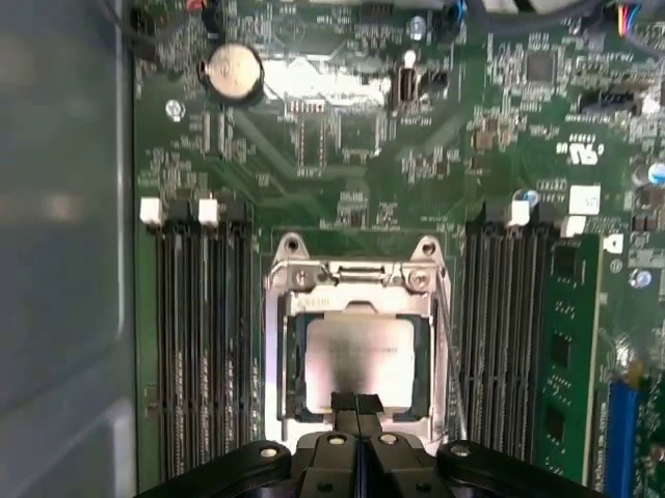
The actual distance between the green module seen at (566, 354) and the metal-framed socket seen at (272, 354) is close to 11.5 cm.
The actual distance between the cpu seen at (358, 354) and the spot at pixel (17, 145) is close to 12.9 cm.
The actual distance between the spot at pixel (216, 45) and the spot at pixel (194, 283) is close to 9.6 cm.
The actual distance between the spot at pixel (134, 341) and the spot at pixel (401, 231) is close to 11.9 cm.
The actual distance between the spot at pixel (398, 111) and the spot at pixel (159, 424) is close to 16.3 cm.
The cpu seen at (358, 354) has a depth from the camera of 16.5 cm.
